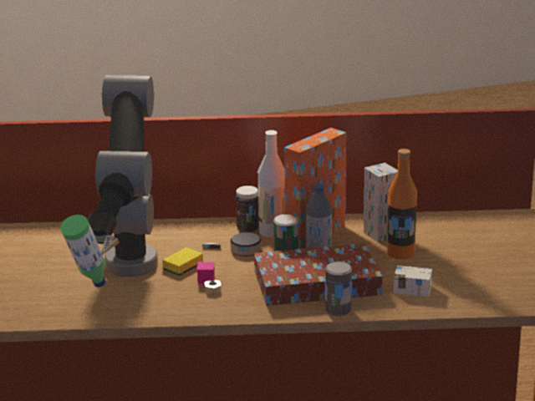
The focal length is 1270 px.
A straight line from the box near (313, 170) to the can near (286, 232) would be 20 centimeters long.
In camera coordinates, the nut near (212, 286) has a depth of 326 centimeters.
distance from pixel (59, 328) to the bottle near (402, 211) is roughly 95 centimeters
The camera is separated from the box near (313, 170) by 344 centimeters.
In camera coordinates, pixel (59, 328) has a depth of 311 centimeters.
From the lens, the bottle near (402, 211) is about 337 centimeters away.
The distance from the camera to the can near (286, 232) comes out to 336 centimeters.
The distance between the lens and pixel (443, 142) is 377 centimeters.
